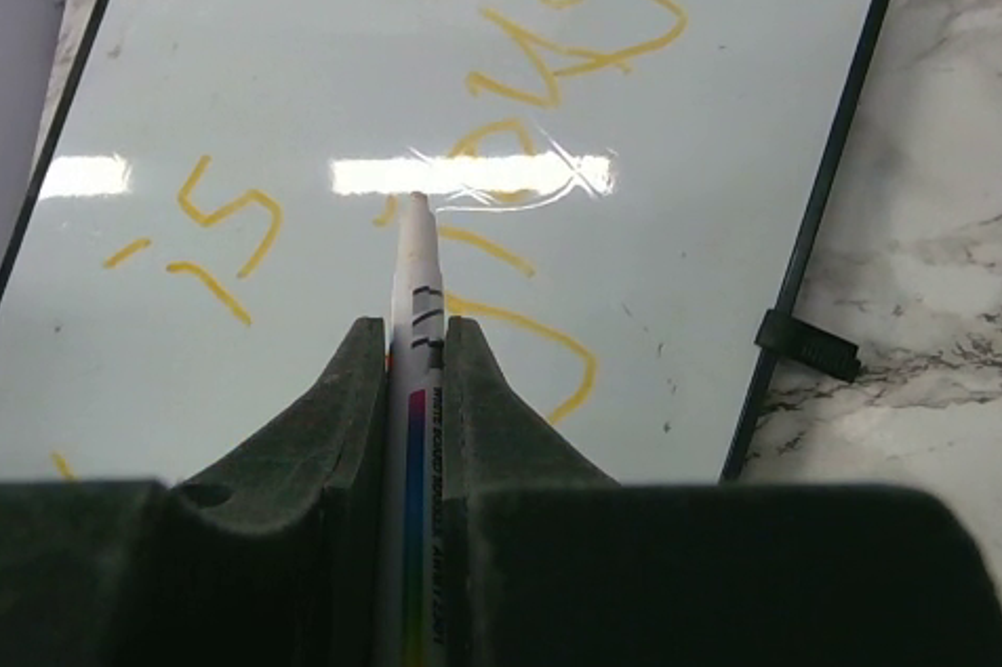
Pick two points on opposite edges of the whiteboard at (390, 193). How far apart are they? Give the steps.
Real size ≈ 29.8 cm
Edges: (55, 125), (799, 277)
Size in the image = sqrt((799 - 55)^2 + (277 - 125)^2) = 759 px
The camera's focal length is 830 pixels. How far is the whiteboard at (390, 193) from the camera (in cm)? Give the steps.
Depth = focal length * real size / size in the image = 830 * 29.8 / 759 = 32.6 cm
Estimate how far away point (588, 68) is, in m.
0.301
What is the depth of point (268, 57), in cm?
32.9
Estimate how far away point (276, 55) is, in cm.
32.8
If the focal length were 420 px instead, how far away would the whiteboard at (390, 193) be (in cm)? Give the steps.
Depth = focal length * real size / size in the image = 420 * 29.8 / 759 = 16.5 cm
